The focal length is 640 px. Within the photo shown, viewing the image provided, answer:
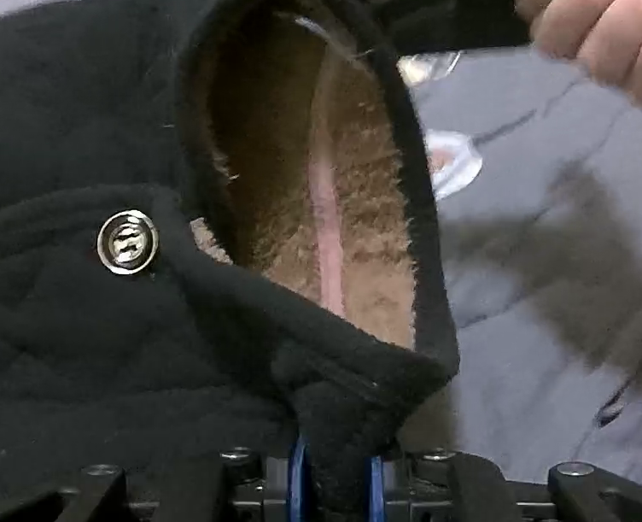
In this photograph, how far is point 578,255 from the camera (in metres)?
0.310

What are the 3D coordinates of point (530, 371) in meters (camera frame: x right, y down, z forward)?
(0.085, 0.045, 0.247)

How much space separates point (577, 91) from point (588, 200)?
168 mm

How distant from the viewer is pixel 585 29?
17.2cm

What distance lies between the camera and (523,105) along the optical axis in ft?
1.466

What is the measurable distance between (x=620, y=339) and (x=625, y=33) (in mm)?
153

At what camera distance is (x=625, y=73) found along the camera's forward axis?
6.68 inches

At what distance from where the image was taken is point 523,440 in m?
0.219

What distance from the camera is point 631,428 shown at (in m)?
0.232

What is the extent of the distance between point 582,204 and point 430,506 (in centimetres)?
29.0

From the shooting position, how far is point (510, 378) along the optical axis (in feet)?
0.798

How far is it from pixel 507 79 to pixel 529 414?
0.332 m

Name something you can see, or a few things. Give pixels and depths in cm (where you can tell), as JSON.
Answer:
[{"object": "grey bedspread", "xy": [563, 251], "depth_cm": 31.1}, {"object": "brown fleece-lined hood", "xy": [315, 184]}]

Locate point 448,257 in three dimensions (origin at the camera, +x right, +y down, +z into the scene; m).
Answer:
(0.061, -0.002, 0.302)

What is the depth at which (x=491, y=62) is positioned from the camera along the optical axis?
505 millimetres
